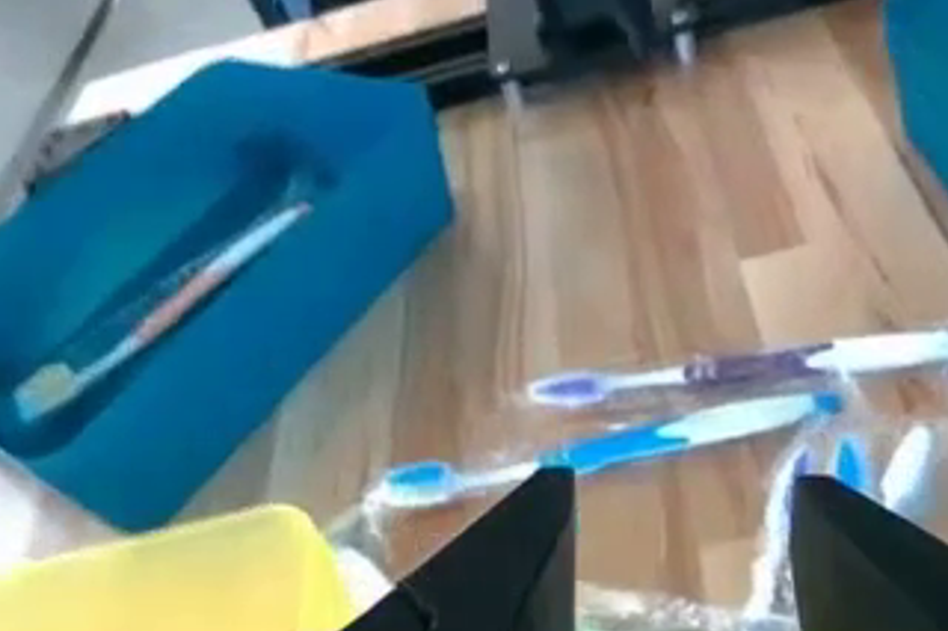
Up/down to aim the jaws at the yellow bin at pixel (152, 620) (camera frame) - down
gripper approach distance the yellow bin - 8.3 inches
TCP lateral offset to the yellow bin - left 7.3 inches
